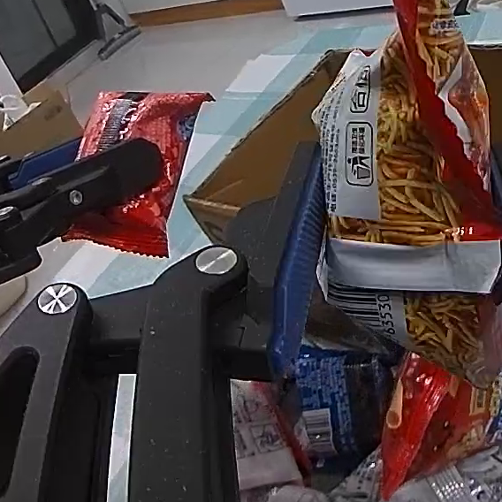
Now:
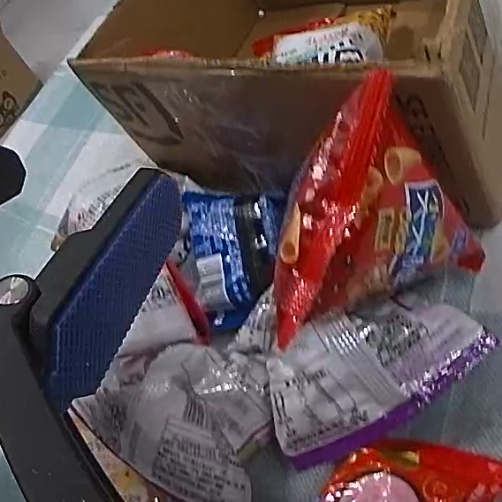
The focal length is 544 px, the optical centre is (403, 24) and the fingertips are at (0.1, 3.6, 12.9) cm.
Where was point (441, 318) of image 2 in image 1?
out of view
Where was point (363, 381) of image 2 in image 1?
out of view
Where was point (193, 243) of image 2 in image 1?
[301, 394]
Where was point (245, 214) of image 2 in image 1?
[355, 373]
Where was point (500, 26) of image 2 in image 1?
out of view
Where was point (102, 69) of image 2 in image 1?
[218, 212]
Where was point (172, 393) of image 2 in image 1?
out of view
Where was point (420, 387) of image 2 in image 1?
out of view
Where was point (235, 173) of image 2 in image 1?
[348, 329]
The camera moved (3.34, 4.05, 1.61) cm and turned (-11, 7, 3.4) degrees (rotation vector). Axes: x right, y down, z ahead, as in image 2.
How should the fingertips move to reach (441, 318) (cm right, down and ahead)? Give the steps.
Match in image 1: out of view, so can't triangulate
Depth by eye ≈ 19.8 cm
Right of the camera ≈ 1.6 cm
Down from the camera ≈ 12.0 cm
Offset = (right, down, depth) - fingertips = (1.6, 12.0, 19.8) - (0.1, 3.6, 12.9) = (1.5, 8.4, 6.9) cm
Between the fingers? no
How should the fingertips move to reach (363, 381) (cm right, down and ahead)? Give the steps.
Match in image 1: out of view, so can't triangulate
Depth by eye ≈ 17.2 cm
Right of the camera ≈ -1.5 cm
Down from the camera ≈ 13.4 cm
Offset = (right, down, depth) - fingertips = (-1.5, 13.4, 17.2) - (0.1, 3.6, 12.9) = (-1.6, 9.8, 4.3) cm
Between the fingers? no
